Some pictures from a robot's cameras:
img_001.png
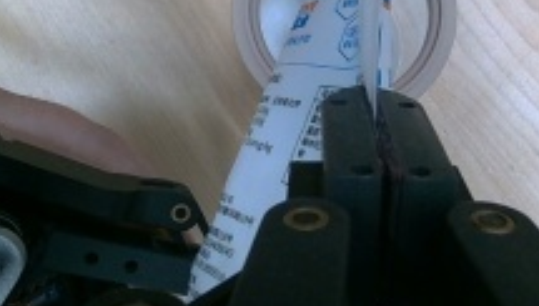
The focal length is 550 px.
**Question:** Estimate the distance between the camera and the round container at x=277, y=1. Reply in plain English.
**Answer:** 190 millimeters or so.

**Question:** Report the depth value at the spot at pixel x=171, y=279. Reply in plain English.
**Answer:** It's 154 millimeters away.

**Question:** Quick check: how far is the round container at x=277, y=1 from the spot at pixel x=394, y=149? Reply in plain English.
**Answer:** They're about 114 millimeters apart.

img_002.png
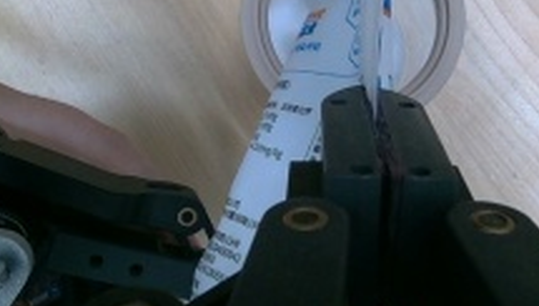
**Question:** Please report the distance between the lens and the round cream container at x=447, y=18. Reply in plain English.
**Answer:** Maybe 185 millimeters.

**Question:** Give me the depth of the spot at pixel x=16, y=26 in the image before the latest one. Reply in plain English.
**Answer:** 283 millimeters or so.

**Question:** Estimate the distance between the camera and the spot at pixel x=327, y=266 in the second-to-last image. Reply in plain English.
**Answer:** About 66 millimeters from the camera.

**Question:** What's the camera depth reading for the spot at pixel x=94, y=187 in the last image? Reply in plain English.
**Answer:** Roughly 140 millimeters from the viewpoint.

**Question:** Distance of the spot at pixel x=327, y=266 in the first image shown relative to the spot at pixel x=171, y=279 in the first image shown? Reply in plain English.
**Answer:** approx 97 millimeters

